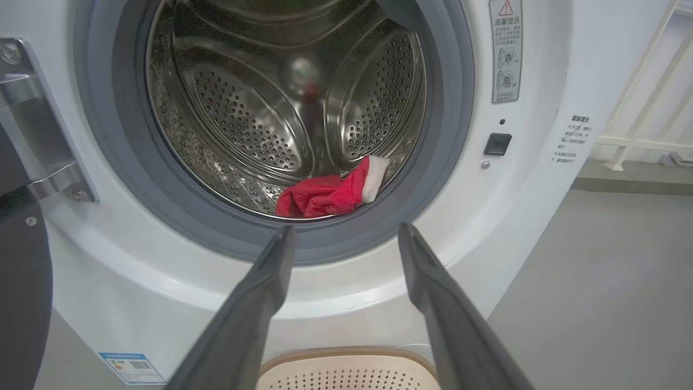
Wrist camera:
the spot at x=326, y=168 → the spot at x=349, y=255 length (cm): 34.9
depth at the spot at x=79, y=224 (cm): 26.4
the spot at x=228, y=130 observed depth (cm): 60.5
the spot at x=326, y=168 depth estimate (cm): 63.9
